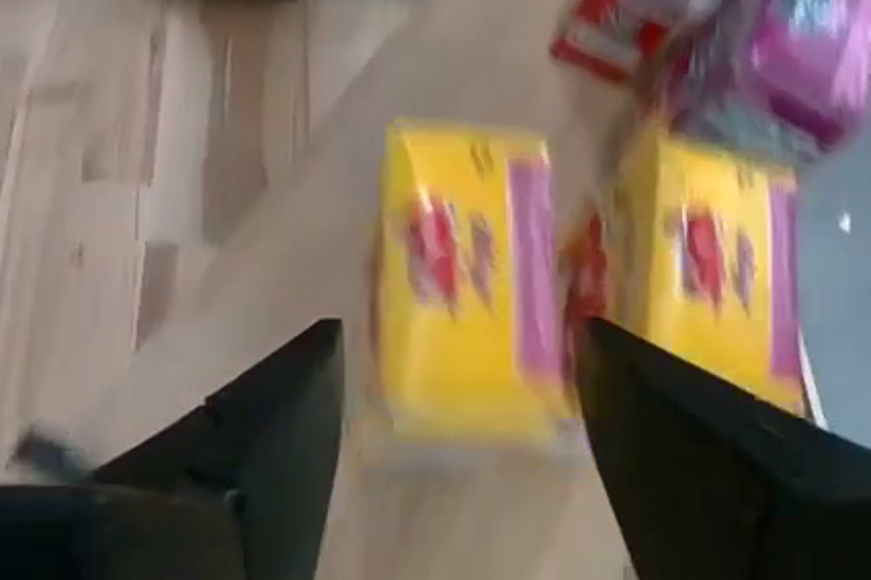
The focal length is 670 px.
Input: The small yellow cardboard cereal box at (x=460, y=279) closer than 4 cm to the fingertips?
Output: Yes
